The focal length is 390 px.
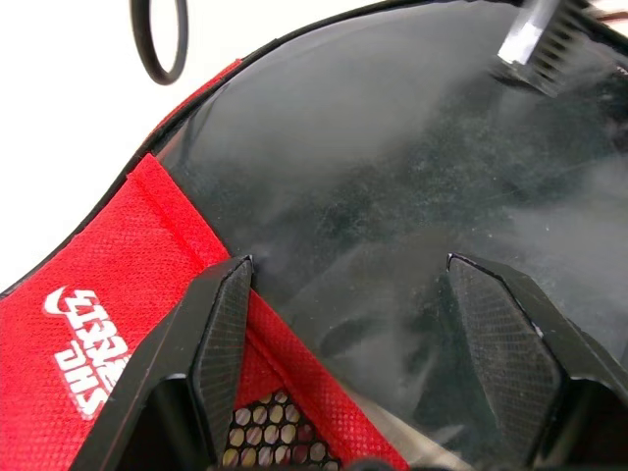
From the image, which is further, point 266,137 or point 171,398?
point 266,137

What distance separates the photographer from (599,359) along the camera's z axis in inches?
2.44

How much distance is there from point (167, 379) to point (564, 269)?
106mm

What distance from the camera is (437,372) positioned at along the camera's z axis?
96 millimetres

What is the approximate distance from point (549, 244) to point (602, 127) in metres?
0.05

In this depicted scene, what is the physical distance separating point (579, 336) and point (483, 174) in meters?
0.07

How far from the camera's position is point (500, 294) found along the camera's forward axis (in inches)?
3.07

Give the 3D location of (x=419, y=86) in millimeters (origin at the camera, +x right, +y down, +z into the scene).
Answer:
(38, -51, 131)

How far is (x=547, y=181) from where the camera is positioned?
0.12 m

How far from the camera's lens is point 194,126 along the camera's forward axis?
4.85 inches

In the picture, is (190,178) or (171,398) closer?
(171,398)

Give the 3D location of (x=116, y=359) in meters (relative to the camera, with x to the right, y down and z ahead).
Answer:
(-0.046, 0.030, 0.092)

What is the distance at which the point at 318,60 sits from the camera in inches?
5.28

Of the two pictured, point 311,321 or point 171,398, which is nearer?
point 171,398

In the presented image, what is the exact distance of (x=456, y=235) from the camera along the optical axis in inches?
4.43

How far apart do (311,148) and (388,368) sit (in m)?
0.07

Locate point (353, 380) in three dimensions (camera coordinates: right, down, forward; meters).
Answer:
(0.011, 0.037, 0.099)

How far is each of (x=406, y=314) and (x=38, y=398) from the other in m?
0.09

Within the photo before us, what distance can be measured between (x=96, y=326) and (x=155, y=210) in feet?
0.12

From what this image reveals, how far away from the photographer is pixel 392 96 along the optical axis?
0.427 ft

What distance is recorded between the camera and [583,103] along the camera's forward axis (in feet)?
0.42
